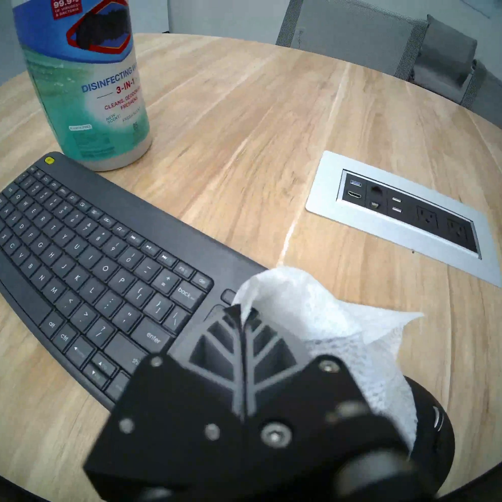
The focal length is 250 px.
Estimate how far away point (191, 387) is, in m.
0.063
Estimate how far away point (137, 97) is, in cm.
24.0
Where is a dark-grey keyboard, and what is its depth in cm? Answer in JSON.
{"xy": [108, 277], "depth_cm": 17.7}
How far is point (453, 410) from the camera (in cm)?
15.1
